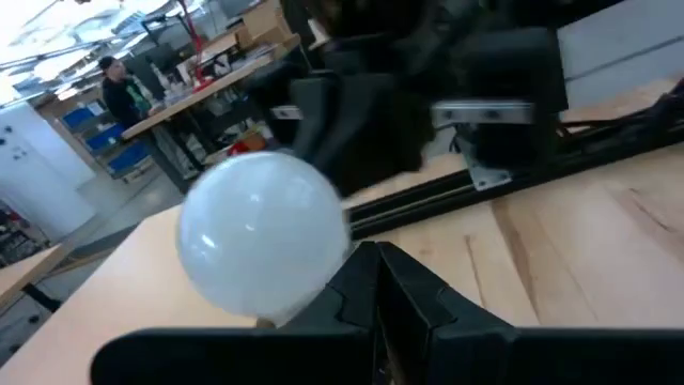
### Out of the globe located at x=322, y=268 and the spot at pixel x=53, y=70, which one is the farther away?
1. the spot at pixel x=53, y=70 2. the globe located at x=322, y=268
1

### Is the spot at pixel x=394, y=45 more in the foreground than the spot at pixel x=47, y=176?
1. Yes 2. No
1

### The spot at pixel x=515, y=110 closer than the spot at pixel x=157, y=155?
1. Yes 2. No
1

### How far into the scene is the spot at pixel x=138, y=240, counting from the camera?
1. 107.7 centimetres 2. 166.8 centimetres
1

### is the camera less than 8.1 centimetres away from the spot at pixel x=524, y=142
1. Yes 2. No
2

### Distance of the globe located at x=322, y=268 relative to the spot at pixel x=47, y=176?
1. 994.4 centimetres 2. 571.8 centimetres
2

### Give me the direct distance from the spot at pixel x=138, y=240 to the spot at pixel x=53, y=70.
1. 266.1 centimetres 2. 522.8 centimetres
2

